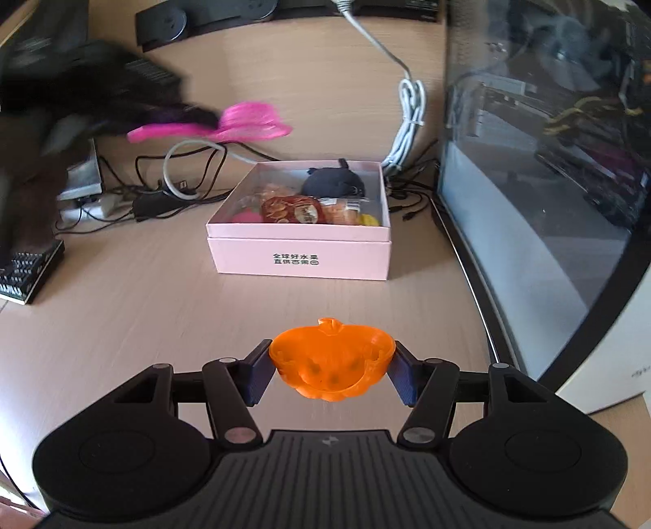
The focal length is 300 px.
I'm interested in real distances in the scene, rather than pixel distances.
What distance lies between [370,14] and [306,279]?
1.302 feet

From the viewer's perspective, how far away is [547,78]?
0.494ft

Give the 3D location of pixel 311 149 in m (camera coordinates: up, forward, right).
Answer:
(0.209, 0.482, -0.030)

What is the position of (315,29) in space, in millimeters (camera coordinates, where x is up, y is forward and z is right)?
(369, 350, -22)

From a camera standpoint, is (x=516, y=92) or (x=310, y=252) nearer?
(x=516, y=92)

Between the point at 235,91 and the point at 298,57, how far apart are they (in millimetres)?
117

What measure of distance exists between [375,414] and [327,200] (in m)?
0.256

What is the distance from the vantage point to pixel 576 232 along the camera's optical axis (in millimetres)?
144

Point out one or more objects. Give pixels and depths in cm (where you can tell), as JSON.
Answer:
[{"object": "monitor", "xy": [549, 183]}, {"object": "red snack pack", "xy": [293, 209], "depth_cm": 36.1}, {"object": "pink box", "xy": [301, 254], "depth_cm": 31.8}, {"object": "dark plush", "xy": [332, 181], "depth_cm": 39.4}, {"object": "desk", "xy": [142, 309], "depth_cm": 30.6}, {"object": "orange mould", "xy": [332, 359], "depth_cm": 11.3}]

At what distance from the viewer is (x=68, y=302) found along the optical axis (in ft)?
1.022

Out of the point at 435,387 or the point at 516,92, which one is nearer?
the point at 435,387

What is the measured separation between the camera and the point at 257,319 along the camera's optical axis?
0.296m

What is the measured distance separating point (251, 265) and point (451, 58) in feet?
1.184

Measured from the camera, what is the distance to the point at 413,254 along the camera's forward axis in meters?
0.369

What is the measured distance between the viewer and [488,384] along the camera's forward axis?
0.077 metres

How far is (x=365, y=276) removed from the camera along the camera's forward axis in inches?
13.07

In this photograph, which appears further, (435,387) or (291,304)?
(291,304)

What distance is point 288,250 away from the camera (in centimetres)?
31.7
